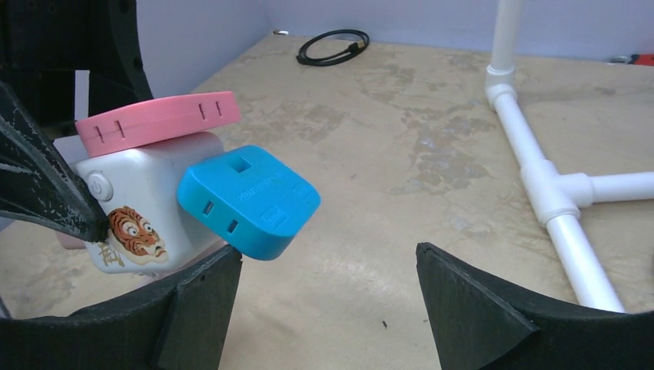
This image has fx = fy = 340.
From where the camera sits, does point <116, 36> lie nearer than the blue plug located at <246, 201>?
no

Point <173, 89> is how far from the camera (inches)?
27.6 in

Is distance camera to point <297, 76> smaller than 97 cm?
yes

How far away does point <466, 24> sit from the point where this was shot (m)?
0.576 m

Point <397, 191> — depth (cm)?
39.3 cm

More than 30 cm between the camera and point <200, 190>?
no

